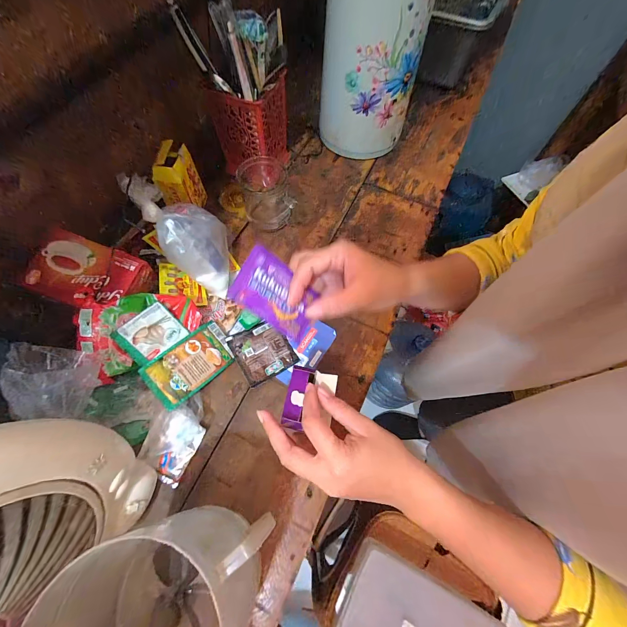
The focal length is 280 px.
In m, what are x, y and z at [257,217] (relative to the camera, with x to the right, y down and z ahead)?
(-0.093, -0.158, 0.459)

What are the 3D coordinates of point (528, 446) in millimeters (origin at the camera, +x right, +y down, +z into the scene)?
(199, 123, 259)

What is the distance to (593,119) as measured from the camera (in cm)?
89.4

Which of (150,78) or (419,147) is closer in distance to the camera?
(150,78)

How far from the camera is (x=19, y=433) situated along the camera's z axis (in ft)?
0.617

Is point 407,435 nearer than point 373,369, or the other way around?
point 373,369

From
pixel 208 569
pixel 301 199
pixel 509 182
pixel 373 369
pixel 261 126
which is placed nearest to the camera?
pixel 208 569

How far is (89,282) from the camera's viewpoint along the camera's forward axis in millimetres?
342

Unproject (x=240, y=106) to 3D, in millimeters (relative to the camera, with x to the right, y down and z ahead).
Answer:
(-104, -294, 395)

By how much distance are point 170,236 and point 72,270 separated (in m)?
0.130

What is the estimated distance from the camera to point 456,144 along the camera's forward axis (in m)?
0.545

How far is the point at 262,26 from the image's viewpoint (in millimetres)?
335

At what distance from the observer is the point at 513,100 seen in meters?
0.867

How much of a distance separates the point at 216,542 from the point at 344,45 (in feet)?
2.164

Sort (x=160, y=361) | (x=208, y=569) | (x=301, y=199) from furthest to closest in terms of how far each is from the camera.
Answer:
(x=301, y=199)
(x=160, y=361)
(x=208, y=569)

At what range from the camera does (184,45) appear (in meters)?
0.362

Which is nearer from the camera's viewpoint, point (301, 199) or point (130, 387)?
point (130, 387)

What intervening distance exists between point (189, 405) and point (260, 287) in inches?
7.97

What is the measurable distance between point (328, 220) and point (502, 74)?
81.9 cm

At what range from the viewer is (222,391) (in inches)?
14.27

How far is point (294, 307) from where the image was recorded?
24.6 cm

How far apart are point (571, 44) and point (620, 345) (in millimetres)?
1080

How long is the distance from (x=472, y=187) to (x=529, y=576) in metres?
1.180
